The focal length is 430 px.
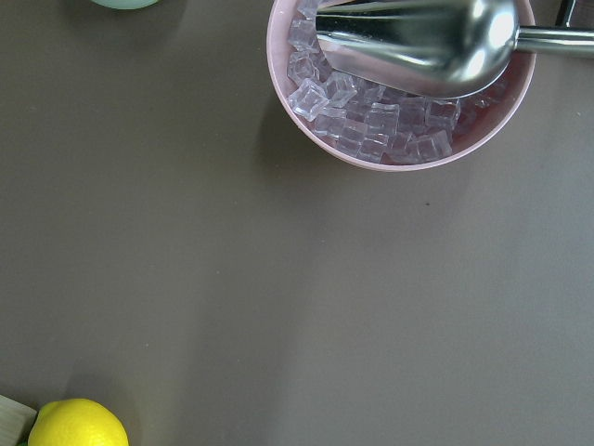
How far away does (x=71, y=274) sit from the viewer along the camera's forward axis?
1.356 ft

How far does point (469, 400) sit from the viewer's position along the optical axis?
1.235ft

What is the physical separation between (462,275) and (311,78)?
0.219 metres

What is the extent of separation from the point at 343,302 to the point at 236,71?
0.247m

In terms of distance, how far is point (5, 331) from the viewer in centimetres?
41.2

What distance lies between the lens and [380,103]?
0.353 m

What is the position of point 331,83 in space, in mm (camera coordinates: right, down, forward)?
(28, -114, 353)

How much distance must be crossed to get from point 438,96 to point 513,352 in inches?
9.16

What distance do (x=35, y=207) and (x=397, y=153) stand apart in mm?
350

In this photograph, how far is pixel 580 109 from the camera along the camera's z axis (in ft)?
1.302

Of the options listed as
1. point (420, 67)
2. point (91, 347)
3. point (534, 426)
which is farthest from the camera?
point (91, 347)

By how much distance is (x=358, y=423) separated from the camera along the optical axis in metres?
0.381

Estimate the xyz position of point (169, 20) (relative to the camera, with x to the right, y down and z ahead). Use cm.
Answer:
(-13.1, -20.3, 43.5)

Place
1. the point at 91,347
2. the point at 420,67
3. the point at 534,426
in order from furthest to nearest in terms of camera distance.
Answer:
the point at 91,347
the point at 534,426
the point at 420,67

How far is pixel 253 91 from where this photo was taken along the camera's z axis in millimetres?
420

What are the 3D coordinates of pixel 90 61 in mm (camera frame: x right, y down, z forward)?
(-211, -162, 436)

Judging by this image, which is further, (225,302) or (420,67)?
(225,302)

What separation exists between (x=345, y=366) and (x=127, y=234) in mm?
240

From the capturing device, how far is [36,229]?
421mm

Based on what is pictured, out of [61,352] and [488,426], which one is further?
[61,352]

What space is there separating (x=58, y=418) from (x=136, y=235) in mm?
165

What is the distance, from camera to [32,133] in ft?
1.416

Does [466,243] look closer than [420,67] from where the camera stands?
No
